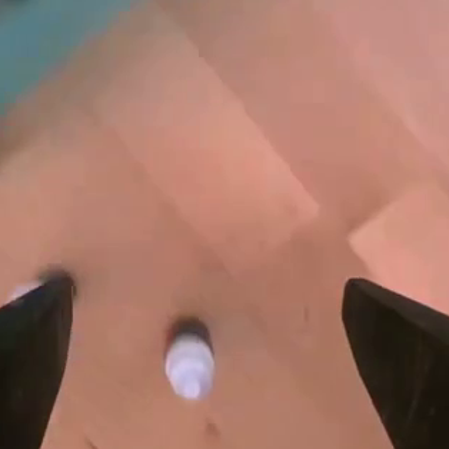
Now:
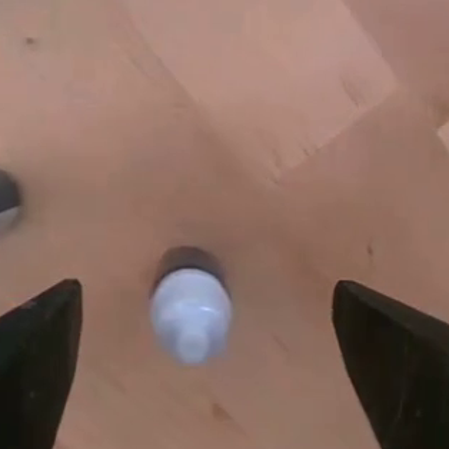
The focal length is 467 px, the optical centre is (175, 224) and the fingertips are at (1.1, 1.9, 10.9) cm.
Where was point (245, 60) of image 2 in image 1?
[219, 193]
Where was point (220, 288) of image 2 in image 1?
[207, 349]
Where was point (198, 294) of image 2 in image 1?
[194, 355]
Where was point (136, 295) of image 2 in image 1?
[152, 348]
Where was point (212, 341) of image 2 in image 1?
[203, 382]
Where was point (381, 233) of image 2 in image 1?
[314, 303]
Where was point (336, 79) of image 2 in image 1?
[279, 204]
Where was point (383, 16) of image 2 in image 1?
[307, 164]
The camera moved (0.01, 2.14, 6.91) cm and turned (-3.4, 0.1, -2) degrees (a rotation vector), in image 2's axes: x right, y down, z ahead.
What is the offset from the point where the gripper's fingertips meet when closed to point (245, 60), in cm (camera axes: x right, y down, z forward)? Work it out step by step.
In image 1: (219, 193)
Lens distortion: small
Without the rotation = (219, 193) rotated by (3.4, -0.1, 2) degrees = (220, 167)
Shift in y = 167 - 60 = 107 px
Pixels from centre = 167 - 224 = -57 px
Depth = (focal length · move down - pixels from centre · move ahead) / shift = (467 · 2.14 - (-57) · 6.91) / 107 = (999.38 - (-393.87)) / 107 = 1393.25 / 107 = 13.0 cm
Right of the camera = (x - centre x) · depth / focal length = (245 - 175) · 13.0 / 467 = 1.9 cm
Down from the camera = (y - centre y) · depth / focal length = (60 - 224) · 13.0 / 467 = -4.6 cm
Offset = (right, down, depth) - fingertips = (1.9, -4.6, 13.0) - (1.1, 1.9, 10.9) = (0.8, -6.5, 2.1) cm
If I closed now, would that point be between the fingertips? no
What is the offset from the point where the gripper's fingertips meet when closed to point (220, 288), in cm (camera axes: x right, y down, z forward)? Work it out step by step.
In image 1: (207, 349)
Lens distortion: small
Without the rotation = (207, 349) rotated by (3.4, -0.1, 2) degrees = (202, 321)
Shift in y = 321 - 288 = 33 px
Pixels from centre = 321 - 224 = 97 px
Depth = (focal length · move down - pixels from centre · move ahead) / shift = (467 · 2.14 - 97 · 6.91) / 33 = (999.38 - 670.27) / 33 = 329.11 / 33 = 10.0 cm
Right of the camera = (x - centre x) · depth / focal length = (220 - 175) · 10.0 / 467 = 1.0 cm
Down from the camera = (y - centre y) · depth / focal length = (288 - 224) · 10.0 / 467 = 1.4 cm
Offset = (right, down, depth) - fingertips = (1.0, 1.4, 10.0) - (1.1, 1.9, 10.9) = (-0.1, -0.5, -0.9) cm
If I closed now, would that point be between the fingertips? yes
